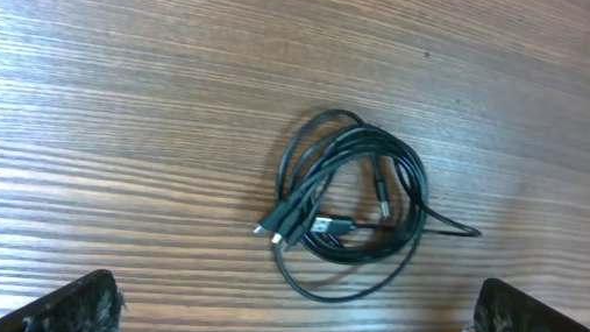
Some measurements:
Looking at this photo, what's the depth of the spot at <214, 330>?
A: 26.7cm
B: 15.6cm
A: 26.7cm

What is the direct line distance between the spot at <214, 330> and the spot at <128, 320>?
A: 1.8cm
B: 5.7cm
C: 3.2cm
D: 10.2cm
B: 5.7cm

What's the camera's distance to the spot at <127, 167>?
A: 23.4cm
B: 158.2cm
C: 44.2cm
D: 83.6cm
A: 23.4cm

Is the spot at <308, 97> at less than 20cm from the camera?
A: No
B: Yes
A: No

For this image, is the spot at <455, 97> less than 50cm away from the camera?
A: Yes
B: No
A: Yes

